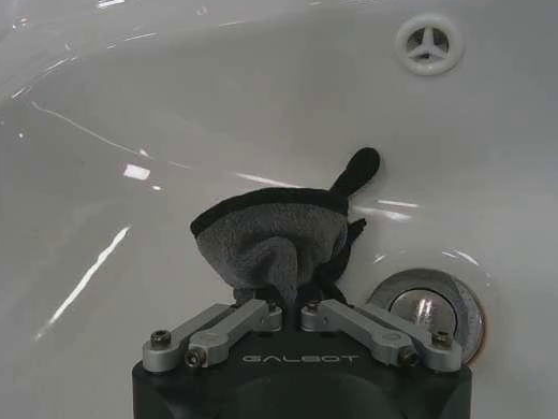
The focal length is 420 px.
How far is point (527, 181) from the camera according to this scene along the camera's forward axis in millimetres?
211

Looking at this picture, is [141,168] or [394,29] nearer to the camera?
[394,29]

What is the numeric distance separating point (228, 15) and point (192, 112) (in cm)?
6.4

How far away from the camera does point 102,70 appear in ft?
0.869

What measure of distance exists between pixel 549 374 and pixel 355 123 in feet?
0.497

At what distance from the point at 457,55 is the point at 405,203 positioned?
90 mm

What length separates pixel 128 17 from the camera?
0.276 meters

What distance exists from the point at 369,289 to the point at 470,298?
53 millimetres

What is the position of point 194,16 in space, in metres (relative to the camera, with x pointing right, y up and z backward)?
(-0.051, 0.116, -0.246)

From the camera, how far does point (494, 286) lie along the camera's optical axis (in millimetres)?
220

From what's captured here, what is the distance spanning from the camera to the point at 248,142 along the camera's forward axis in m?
0.269

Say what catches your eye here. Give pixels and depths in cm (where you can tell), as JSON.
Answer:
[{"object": "drain", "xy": [428, 313], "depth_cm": 22.6}, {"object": "towel", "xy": [273, 241]}]

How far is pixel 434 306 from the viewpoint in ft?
0.745

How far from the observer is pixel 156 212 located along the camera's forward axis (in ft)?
0.950

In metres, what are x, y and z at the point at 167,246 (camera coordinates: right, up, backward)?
(-0.075, -0.025, -0.282)

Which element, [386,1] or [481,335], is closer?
[386,1]

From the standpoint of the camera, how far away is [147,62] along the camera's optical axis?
25.5 cm

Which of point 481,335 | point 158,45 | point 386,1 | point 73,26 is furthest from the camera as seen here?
point 73,26
